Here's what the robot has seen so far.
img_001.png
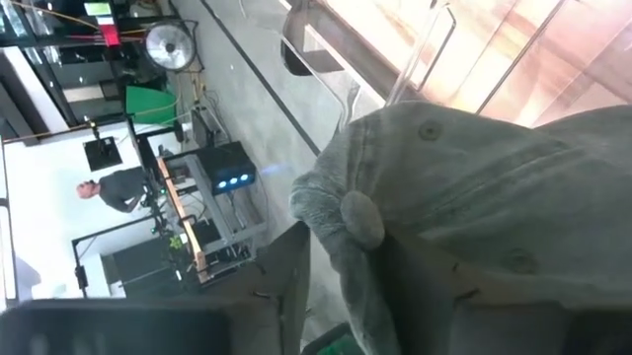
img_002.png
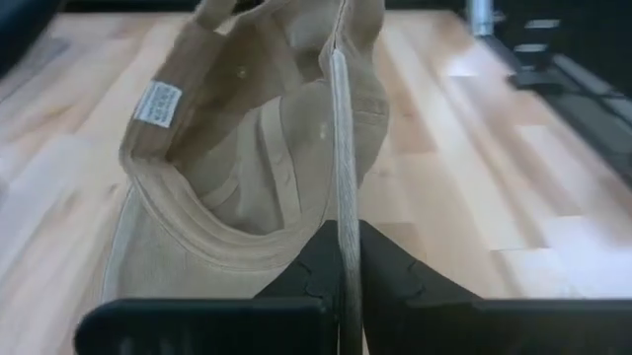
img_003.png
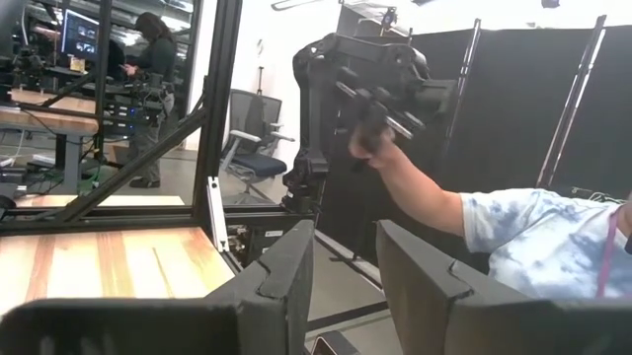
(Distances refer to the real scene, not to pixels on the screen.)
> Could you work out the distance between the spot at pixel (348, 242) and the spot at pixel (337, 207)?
Around 0.30 m, point to point.
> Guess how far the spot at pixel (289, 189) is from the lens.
I'd say 0.79 m.
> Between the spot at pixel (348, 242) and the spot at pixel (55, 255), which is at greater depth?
The spot at pixel (348, 242) sits farther back.
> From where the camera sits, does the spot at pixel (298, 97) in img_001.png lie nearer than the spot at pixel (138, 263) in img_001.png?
Yes
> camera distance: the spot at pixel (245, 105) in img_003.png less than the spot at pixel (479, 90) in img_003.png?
No
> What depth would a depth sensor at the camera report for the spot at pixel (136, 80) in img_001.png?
That's 4.52 m.
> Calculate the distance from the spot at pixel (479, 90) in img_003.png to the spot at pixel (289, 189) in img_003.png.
About 1.42 m.
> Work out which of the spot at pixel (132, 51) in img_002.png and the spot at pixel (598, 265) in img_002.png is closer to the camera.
The spot at pixel (598, 265) in img_002.png is in front.
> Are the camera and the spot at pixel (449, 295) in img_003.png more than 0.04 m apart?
Yes
